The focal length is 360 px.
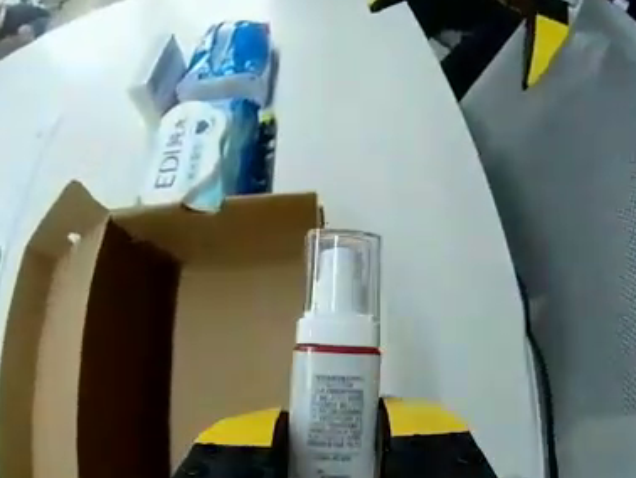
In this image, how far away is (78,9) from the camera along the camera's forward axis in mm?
2679

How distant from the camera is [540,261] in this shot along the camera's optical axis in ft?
0.927

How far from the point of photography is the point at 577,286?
0.798 feet

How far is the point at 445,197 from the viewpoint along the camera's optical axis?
1.052ft

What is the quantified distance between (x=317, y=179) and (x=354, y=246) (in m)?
0.223

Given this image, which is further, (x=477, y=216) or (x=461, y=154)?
(x=461, y=154)

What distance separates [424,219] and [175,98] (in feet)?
1.086

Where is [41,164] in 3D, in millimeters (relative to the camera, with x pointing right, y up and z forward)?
(-394, 110, 388)

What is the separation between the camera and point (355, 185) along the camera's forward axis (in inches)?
13.05

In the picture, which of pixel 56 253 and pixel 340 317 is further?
pixel 56 253

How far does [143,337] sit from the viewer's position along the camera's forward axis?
0.246 meters

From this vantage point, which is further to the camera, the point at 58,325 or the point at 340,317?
the point at 58,325

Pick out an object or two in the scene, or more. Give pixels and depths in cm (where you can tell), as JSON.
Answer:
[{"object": "clear pump bottle", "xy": [333, 398]}, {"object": "open shoe box", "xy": [105, 366], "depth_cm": 19.7}]

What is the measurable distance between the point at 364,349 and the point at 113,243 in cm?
20.3

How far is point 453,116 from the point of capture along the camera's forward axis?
1.213 ft

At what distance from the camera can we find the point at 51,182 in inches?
14.50

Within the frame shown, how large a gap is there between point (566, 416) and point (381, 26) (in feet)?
1.778

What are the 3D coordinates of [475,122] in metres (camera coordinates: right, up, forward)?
(0.178, 0.134, 0.364)
